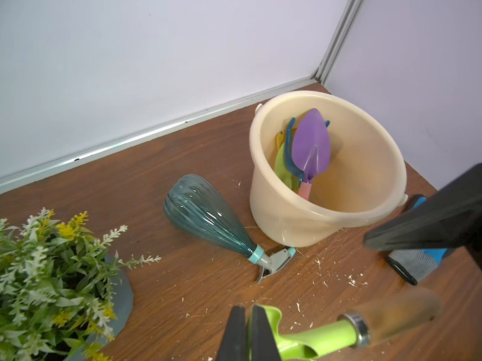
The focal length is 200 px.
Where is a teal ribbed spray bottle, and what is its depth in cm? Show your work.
Position in the image: (204, 215)
Endpoints: (172, 187), (278, 270)
Span in the image = sqrt((278 - 172)**2 + (270 - 187)**2) = 135 px
Actual span ~ 22.2 cm
Distance from the camera = focal length * actual span / span in the image = 200 * 22.2 / 135 = 32.9 cm
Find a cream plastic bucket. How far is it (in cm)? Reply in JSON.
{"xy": [268, 203], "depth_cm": 29.7}
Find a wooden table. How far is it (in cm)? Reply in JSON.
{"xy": [175, 291], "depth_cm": 32.9}
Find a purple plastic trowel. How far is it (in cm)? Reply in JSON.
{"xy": [311, 146], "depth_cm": 33.1}
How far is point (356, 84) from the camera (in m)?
0.636
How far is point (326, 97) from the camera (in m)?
0.337
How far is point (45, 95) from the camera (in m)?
0.333
